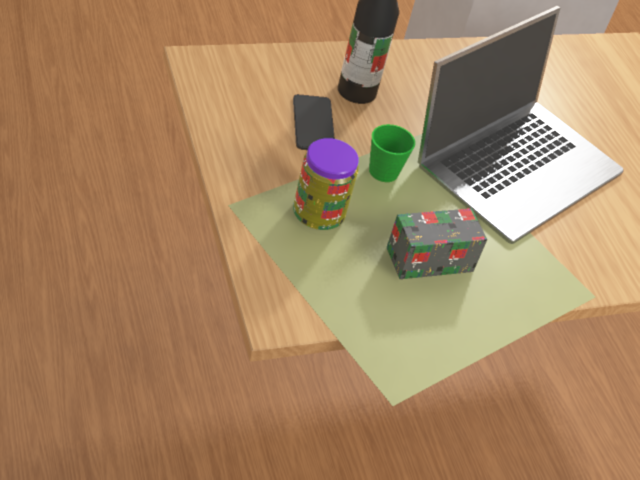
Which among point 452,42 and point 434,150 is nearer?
point 434,150

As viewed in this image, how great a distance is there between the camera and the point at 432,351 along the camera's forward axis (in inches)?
60.09

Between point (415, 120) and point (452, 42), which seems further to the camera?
point (452, 42)

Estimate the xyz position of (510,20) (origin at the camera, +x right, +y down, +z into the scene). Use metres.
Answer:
(0.503, -0.580, 2.695)

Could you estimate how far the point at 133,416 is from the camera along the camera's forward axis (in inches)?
82.82

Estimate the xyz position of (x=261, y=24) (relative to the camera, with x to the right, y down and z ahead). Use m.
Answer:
(-0.178, -0.657, 3.109)

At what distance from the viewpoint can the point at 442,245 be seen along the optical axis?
1.576 m

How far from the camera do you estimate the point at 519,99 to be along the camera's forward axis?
75.58 inches

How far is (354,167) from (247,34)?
5.213 ft

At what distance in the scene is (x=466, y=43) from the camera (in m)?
2.092

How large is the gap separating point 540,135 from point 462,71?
263mm

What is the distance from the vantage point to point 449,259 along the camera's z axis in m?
1.608

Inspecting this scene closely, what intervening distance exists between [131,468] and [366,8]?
1.001 meters

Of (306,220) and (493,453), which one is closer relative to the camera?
(306,220)

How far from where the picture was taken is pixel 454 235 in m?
1.588

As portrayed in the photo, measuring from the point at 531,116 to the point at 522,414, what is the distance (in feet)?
2.343

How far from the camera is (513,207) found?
1.758m

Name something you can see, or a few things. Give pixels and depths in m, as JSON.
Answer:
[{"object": "cup", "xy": [389, 151], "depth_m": 1.781}, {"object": "laptop", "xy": [506, 134], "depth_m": 1.890}]
